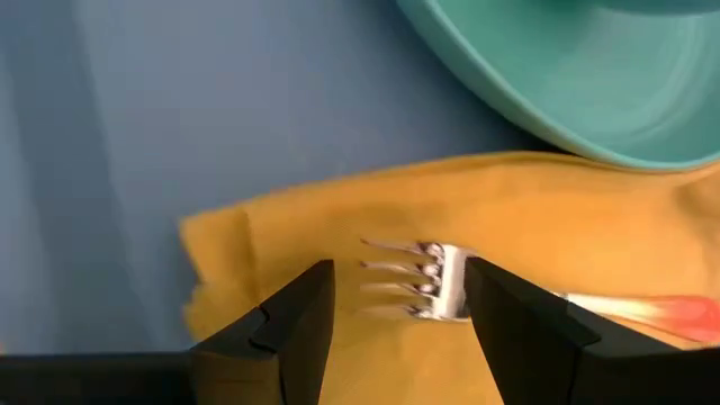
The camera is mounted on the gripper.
What planar nudge makes the fingers point straight at the fork at (683, 315) in cm? Use signs: + is right and up.
Answer:
13.1, -4.4
What translation of the gripper, in its own frame, lands the fingertips on the lighter blue bowl at (596, 73) in cm? Use signs: + is right and up and forward.
Answer:
9.2, 5.6, 7.3
Horizontal alignment with the orange napkin at (599, 228) requires moving which way, left or right?
Answer:
right
